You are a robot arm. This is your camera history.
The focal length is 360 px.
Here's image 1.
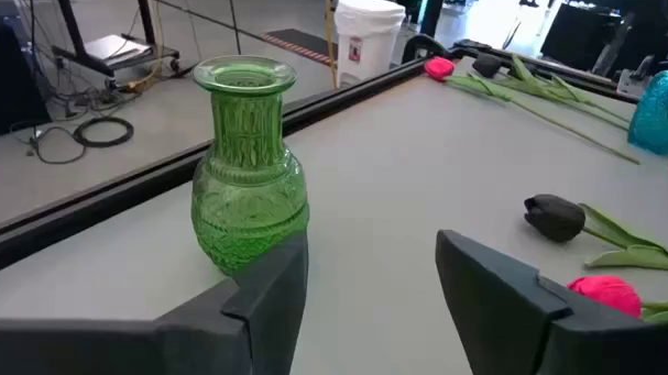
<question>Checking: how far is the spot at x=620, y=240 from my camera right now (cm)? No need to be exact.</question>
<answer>30</answer>
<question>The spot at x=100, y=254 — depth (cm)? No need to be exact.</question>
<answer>25</answer>
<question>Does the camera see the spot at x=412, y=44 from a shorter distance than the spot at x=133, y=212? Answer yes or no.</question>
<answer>No.</answer>
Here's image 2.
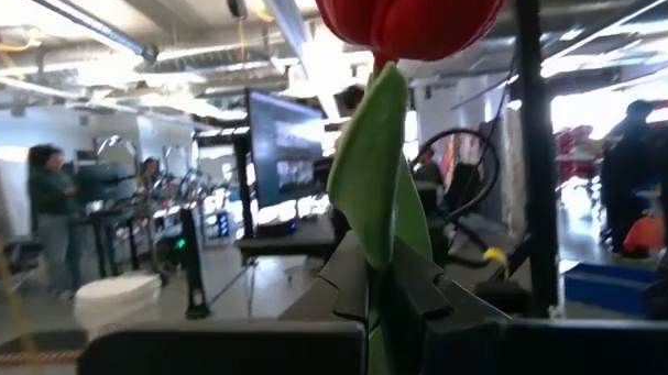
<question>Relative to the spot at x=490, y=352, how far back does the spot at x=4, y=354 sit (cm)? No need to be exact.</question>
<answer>276</answer>
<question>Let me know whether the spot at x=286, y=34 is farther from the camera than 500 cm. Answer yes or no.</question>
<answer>No.</answer>
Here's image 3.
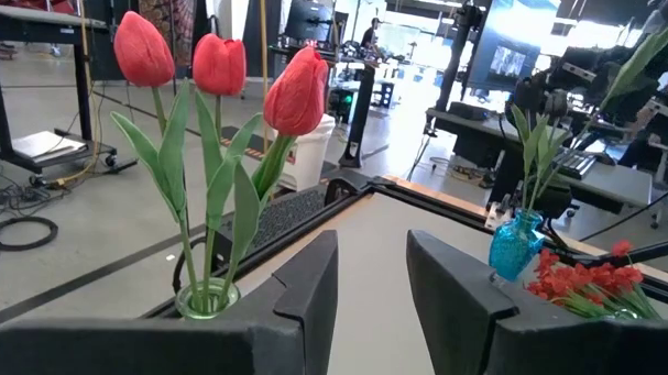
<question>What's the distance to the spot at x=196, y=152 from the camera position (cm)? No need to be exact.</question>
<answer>338</answer>
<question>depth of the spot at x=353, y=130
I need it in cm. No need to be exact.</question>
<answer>355</answer>
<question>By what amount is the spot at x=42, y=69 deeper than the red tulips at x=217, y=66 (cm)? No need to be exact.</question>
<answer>438</answer>
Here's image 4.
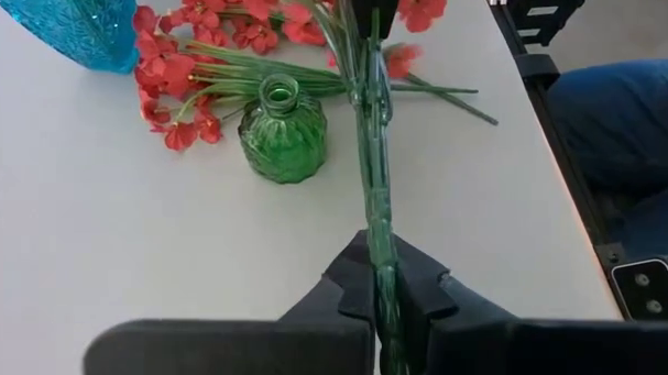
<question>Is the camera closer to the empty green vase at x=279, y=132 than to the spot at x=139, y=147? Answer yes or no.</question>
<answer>Yes.</answer>
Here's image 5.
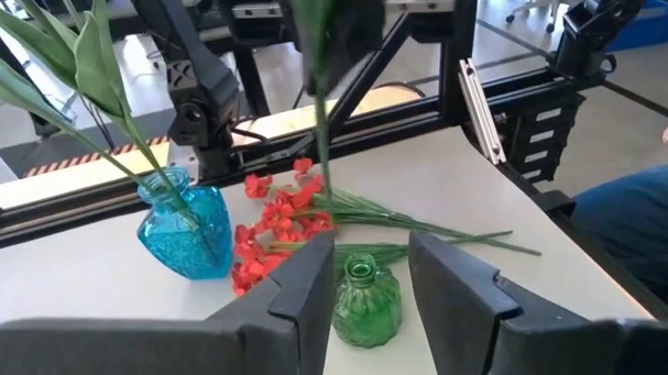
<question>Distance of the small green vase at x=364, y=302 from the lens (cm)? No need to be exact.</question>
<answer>29</answer>
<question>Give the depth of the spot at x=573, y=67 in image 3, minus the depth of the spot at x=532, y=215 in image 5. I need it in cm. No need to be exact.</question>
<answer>14</answer>
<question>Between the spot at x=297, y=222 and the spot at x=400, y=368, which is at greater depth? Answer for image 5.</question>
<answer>spot at x=297, y=222</answer>
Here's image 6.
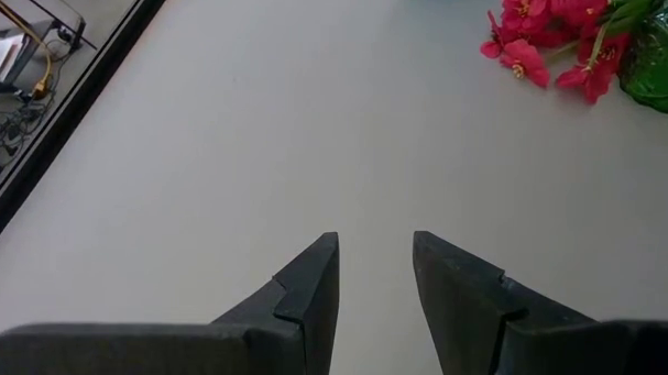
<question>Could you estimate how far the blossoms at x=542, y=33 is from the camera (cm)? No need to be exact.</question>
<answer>24</answer>
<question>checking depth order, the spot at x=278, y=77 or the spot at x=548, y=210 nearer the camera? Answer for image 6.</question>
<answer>spot at x=548, y=210</answer>
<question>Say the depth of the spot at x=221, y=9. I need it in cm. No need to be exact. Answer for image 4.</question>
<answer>31</answer>
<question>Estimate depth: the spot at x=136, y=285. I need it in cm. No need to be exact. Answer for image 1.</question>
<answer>23</answer>
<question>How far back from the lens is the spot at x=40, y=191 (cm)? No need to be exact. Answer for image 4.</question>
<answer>28</answer>
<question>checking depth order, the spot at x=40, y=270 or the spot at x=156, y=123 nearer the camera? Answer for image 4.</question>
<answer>spot at x=40, y=270</answer>
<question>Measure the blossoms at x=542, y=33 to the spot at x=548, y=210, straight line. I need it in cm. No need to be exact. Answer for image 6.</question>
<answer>12</answer>
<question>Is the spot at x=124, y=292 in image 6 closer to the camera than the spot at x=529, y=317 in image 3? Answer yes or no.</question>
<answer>No.</answer>
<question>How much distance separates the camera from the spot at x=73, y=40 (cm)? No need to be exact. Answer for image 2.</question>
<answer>412</answer>
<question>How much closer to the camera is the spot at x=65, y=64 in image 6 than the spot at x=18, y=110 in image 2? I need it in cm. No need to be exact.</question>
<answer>195</answer>
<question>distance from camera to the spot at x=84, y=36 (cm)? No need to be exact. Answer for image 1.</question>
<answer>287</answer>
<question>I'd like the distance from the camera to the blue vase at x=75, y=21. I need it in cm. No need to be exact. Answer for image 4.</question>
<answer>26</answer>
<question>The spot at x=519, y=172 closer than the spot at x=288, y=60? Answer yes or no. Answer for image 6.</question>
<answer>Yes.</answer>
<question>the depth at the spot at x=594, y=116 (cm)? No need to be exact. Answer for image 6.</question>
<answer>22</answer>
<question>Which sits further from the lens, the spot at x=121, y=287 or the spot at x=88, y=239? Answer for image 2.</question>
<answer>spot at x=88, y=239</answer>
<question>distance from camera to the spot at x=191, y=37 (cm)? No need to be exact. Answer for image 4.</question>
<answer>32</answer>
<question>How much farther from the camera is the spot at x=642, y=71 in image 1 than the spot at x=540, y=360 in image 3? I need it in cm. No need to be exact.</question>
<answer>64</answer>
